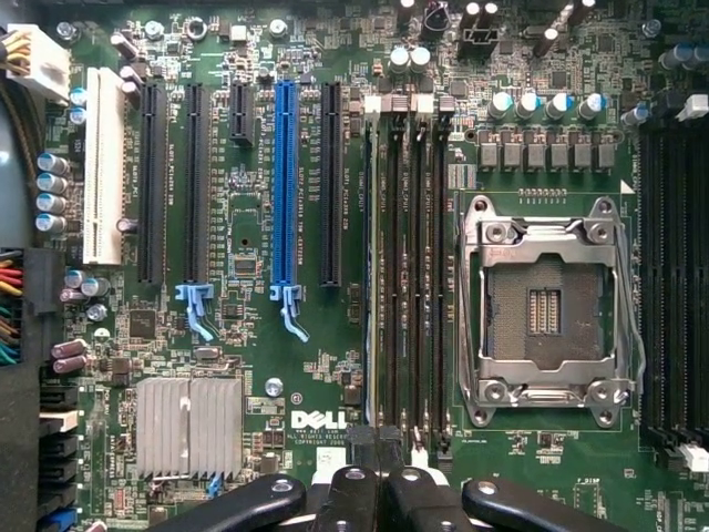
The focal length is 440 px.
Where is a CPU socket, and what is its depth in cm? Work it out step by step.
Location: (543, 320)
Edges: (544, 217), (544, 407)
Size in the image = 407 - 217 = 190 px
Actual size ≈ 8.4 cm
Depth = focal length * actual size / size in the image = 440 * 8.4 / 190 = 19.5 cm
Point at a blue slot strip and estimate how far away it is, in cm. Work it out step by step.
Location: (286, 290)
Edges: (279, 82), (290, 331)
Size in the image = sqrt((290 - 279)^2 + (331 - 82)^2) = 249 px
Actual size ≈ 11.0 cm
Depth = focal length * actual size / size in the image = 440 * 11.0 / 249 = 19.4 cm
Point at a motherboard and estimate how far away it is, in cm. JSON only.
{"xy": [338, 216], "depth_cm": 19.7}
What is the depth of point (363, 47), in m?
0.202
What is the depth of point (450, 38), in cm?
20.1
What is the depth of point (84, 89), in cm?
20.4
